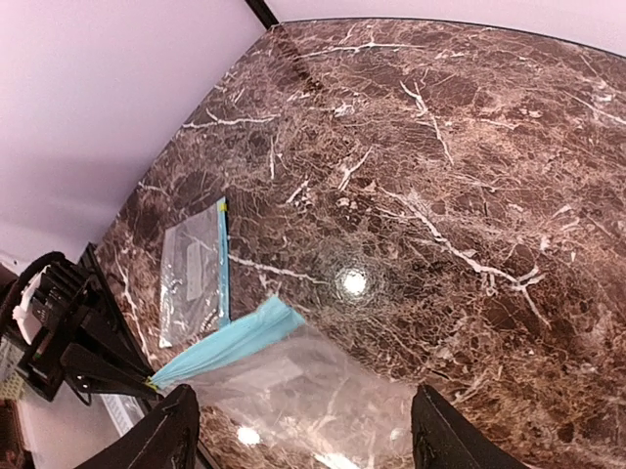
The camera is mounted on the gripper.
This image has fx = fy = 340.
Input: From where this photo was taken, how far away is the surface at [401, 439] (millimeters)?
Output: It's 244mm away.
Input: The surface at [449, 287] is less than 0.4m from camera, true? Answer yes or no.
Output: Yes
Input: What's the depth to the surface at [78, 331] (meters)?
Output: 0.210m, roughly.
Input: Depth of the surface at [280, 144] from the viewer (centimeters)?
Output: 48.9cm or so.
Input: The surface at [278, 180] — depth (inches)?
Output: The surface at [278, 180] sits about 17.9in away.
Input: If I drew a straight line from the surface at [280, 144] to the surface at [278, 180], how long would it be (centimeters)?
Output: About 7.0cm.
